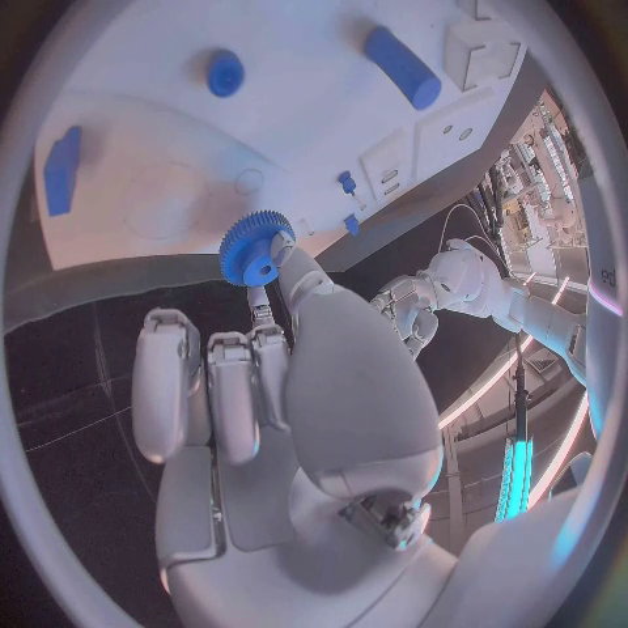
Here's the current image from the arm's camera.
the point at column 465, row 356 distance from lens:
980 millimeters
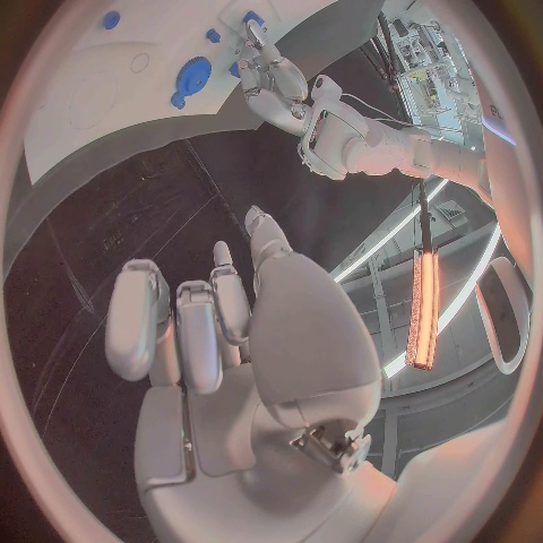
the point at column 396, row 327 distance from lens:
2135 millimeters
